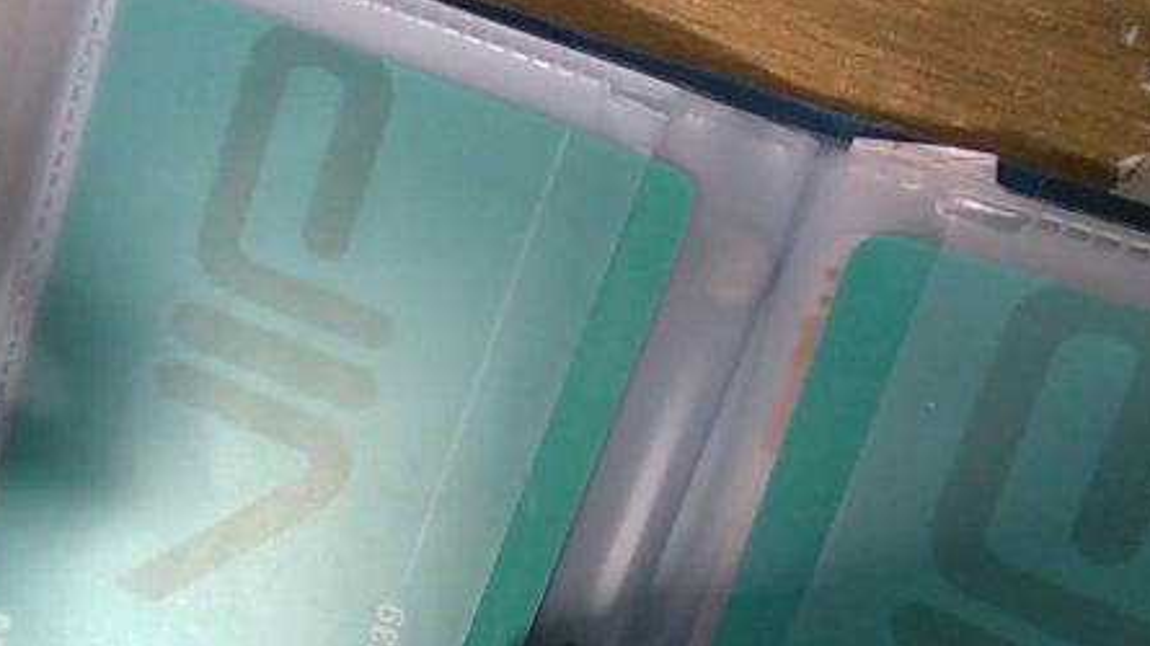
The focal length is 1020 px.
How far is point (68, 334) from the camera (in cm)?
9.7
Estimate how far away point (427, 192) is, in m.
0.09
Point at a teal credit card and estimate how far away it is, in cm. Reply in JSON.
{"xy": [352, 290], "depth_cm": 8.9}
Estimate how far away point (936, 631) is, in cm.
7.8
